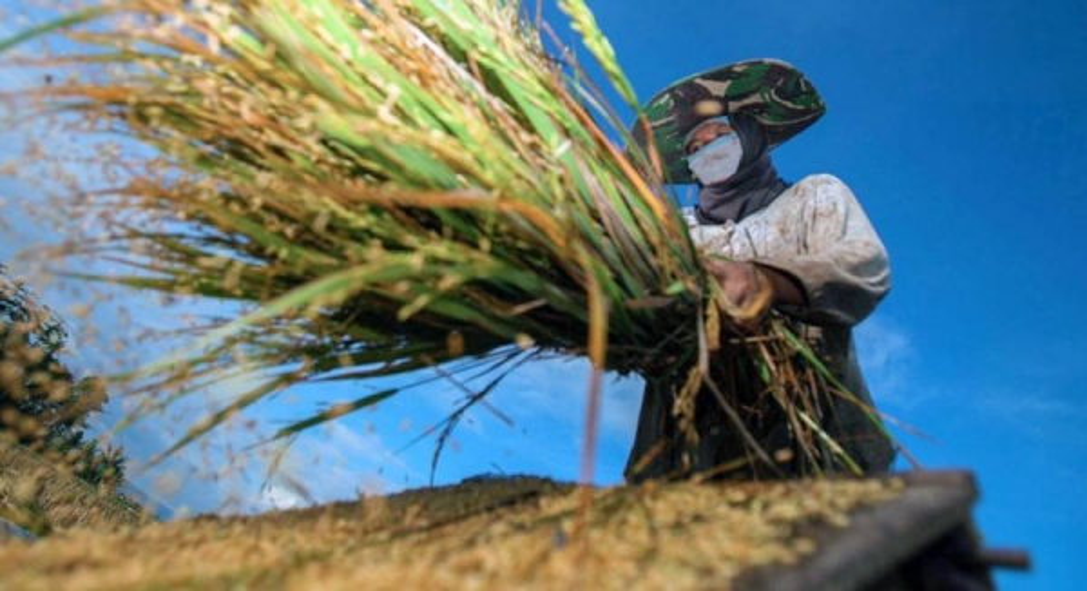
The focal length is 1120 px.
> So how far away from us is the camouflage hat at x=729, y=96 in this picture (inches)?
102.4 inches.
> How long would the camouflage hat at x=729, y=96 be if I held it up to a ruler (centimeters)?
43.8 centimeters.
